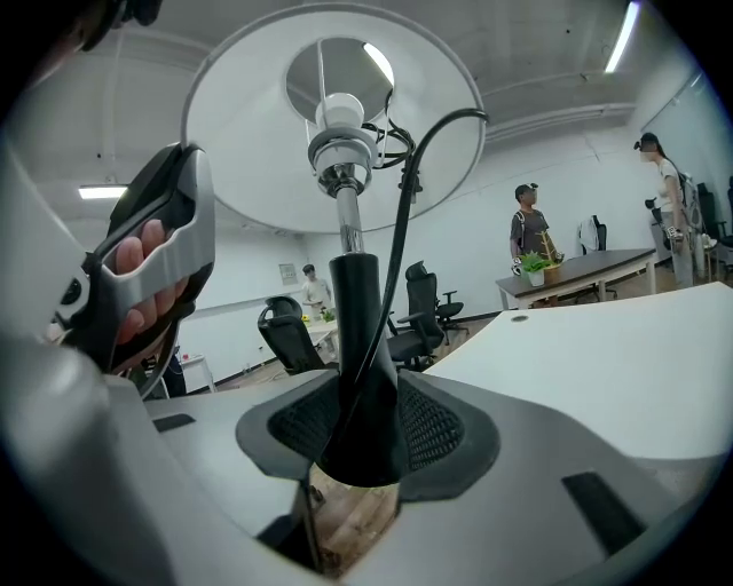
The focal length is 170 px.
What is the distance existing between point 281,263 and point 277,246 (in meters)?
0.510

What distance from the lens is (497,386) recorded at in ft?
0.974

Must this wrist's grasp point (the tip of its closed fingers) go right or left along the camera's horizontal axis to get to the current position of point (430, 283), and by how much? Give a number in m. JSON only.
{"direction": "right", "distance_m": 0.576}

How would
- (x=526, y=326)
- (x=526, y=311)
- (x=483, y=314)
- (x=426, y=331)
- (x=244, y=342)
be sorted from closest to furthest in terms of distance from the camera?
(x=526, y=326) → (x=526, y=311) → (x=426, y=331) → (x=483, y=314) → (x=244, y=342)

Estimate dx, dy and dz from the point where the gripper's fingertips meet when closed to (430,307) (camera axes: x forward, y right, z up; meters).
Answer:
(1.395, 0.570, -0.117)

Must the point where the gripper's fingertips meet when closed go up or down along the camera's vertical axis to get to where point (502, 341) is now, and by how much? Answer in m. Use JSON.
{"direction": "down", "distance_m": 0.116}

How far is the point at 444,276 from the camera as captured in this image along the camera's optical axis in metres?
2.968

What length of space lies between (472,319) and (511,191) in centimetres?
225.7

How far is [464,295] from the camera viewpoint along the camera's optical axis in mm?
2815

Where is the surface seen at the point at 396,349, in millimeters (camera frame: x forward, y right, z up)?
(1441, 255, -530)

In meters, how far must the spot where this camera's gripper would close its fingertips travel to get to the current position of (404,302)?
3.387

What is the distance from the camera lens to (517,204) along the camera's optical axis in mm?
2078

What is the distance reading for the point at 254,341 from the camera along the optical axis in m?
3.563

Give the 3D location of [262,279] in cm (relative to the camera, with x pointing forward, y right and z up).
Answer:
(404.7, -266.8, 22.0)

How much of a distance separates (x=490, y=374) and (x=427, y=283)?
1263mm

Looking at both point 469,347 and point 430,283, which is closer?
point 469,347

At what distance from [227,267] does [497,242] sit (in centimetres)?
542.4

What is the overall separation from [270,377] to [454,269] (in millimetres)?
3868

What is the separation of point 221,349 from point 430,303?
4.084 metres

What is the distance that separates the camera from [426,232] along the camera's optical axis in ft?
9.957

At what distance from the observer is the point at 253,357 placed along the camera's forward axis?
11.255 ft

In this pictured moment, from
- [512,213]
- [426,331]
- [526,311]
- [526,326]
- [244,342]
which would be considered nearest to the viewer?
[526,326]

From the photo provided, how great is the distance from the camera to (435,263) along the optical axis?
3.033 m

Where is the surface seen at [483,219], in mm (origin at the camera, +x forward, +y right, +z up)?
(2428, 1912, 1139)

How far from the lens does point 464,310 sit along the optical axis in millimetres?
2848

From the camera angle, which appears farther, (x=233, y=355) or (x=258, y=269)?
(x=258, y=269)

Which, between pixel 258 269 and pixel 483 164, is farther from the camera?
pixel 258 269
